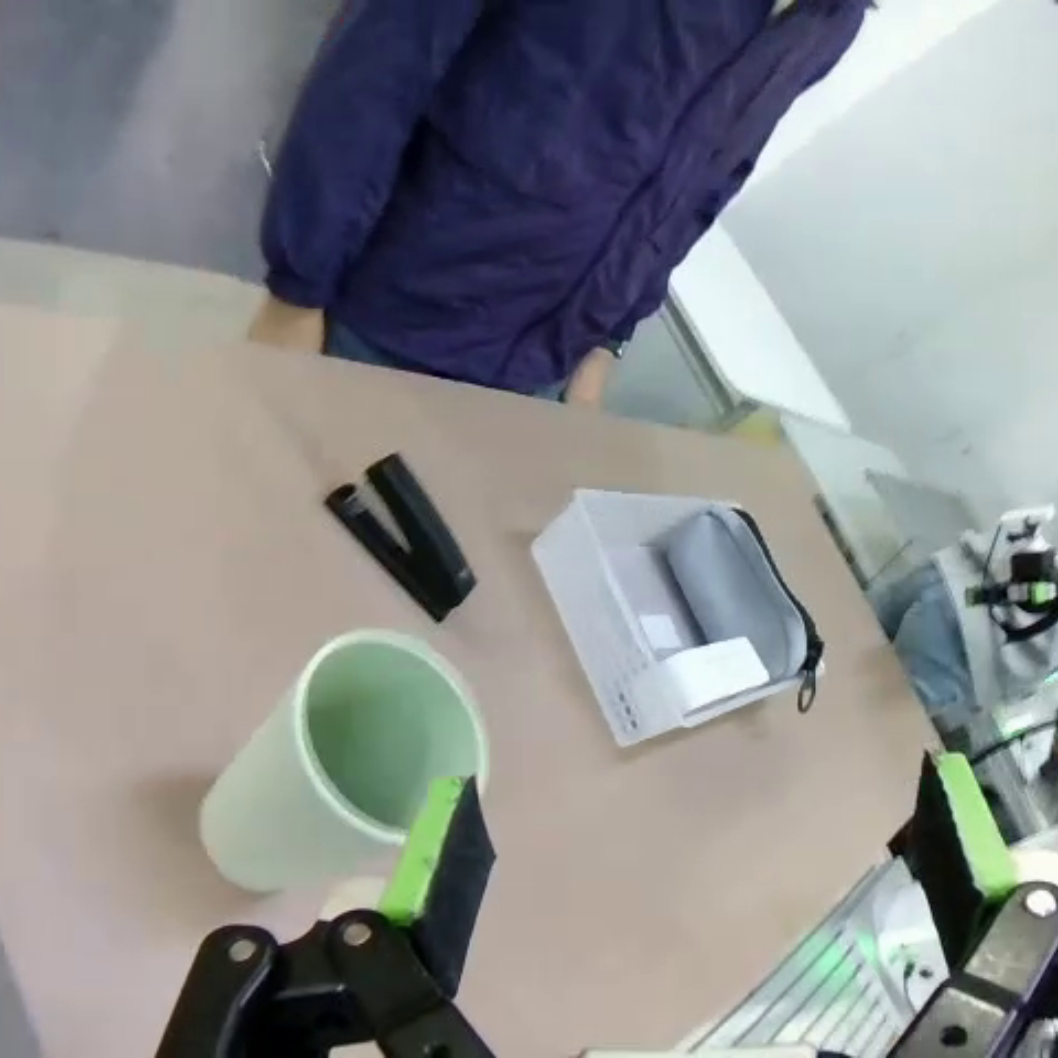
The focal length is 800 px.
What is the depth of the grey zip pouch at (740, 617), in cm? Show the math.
True size ≈ 9.9 cm
Opposite edges: (708, 637), (790, 589)
Apparent size = √((790 - 708)² + (637 - 589)²) = 95 px
Distance = focal length · true size / apparent size = 800 · 9.9 / 95 = 83.4 cm
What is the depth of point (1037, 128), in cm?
216.0
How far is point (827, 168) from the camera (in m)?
2.116
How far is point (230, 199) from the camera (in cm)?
181.4
